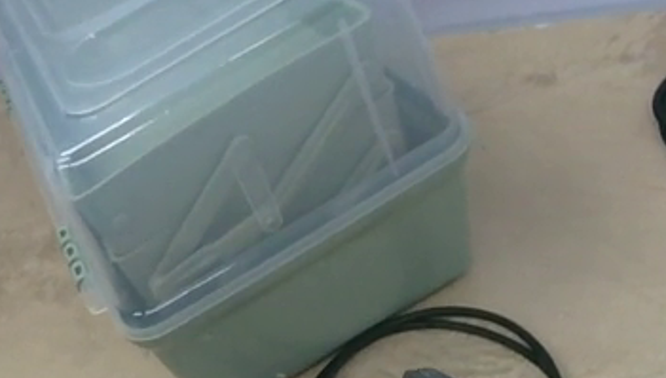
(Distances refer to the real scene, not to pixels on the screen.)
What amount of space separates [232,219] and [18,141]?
19.22 inches

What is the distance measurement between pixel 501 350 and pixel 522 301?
0.038 metres

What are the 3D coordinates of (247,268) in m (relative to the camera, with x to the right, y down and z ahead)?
(-0.045, 0.041, 0.422)

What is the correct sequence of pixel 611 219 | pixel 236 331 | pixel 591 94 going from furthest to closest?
pixel 591 94 > pixel 611 219 > pixel 236 331

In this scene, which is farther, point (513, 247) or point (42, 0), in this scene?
point (513, 247)

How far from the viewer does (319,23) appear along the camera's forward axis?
0.402 meters

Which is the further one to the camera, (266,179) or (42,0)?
(42,0)

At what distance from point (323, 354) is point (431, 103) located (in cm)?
16.5

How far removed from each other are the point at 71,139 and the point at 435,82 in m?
0.183

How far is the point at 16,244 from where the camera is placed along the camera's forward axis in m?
0.680

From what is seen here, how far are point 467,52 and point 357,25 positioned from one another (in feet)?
1.068

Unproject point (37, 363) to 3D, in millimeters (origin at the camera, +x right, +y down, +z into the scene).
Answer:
(-215, 127, 568)

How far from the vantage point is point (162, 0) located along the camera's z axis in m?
0.444

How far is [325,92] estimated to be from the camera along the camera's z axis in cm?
40.5

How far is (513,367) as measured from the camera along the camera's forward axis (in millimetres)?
479

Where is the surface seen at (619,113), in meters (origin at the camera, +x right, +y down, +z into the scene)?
(0.191, -0.051, 0.612)

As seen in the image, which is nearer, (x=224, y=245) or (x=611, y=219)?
(x=224, y=245)

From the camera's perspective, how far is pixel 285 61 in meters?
0.393

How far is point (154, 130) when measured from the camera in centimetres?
37.6

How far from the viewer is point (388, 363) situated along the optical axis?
499 mm

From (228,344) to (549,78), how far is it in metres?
0.343

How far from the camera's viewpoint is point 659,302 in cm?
49.0

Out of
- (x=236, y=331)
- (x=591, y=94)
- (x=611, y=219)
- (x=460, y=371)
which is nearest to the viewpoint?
(x=236, y=331)
